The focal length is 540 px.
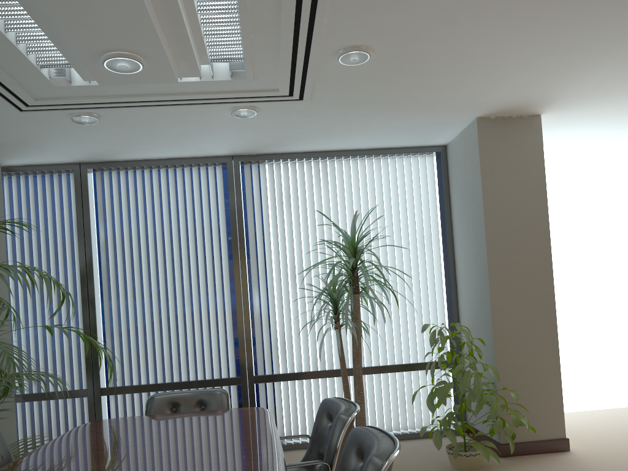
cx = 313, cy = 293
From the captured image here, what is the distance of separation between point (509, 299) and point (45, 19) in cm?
402

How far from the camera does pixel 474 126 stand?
4.90 metres

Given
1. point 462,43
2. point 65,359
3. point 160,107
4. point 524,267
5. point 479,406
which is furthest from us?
point 65,359

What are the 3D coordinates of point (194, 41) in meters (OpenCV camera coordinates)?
(-0.69, -1.44, 3.10)

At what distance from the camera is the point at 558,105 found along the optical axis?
4.69 metres

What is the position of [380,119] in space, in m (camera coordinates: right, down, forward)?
(0.58, -1.52, 4.72)

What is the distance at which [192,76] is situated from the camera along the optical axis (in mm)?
3378

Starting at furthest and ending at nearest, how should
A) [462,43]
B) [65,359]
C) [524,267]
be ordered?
[65,359]
[524,267]
[462,43]

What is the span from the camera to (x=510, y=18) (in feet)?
10.3

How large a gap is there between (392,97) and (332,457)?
2779 mm

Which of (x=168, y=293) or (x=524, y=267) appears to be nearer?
(x=524, y=267)

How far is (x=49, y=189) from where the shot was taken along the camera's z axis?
18.0ft

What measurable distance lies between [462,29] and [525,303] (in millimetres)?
2532

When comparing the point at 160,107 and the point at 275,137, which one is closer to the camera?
the point at 160,107

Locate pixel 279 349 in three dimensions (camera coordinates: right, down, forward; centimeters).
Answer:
(-36, 60, 567)

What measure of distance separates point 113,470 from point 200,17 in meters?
2.43

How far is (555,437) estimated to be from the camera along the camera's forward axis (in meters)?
4.84

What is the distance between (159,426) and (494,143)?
369 centimetres

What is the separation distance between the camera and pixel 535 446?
481 cm

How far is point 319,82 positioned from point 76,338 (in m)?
3.56

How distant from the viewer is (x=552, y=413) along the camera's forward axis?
484 cm

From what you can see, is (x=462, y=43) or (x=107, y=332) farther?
(x=107, y=332)

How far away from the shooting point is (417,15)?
3014 mm
